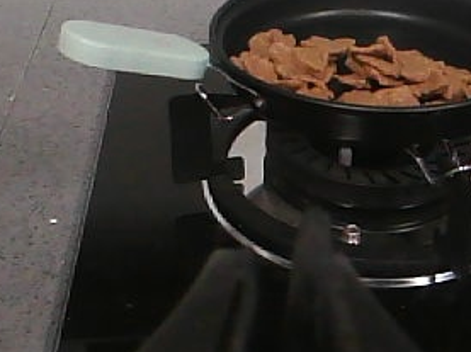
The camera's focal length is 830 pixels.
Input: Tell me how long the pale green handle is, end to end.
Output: In the real world, the longest dimension of the pale green handle is about 61 mm.
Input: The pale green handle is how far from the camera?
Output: The picture puts the pale green handle at a depth of 327 mm.
